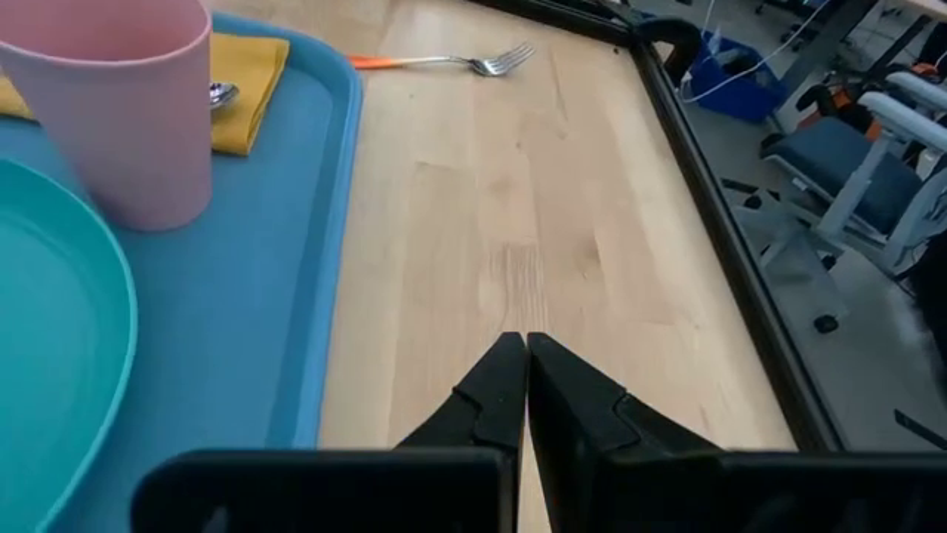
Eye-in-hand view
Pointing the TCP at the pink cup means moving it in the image up.
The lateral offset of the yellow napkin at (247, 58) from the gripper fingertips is 0.180 m to the left.
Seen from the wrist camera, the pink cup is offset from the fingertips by 0.162 m to the left.
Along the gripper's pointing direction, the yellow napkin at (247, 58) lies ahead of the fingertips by 0.290 m.
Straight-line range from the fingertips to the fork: 0.428 m.
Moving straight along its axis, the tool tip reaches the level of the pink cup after 0.115 m.
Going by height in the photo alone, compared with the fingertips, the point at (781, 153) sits higher.
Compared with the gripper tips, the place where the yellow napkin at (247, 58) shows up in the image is higher.
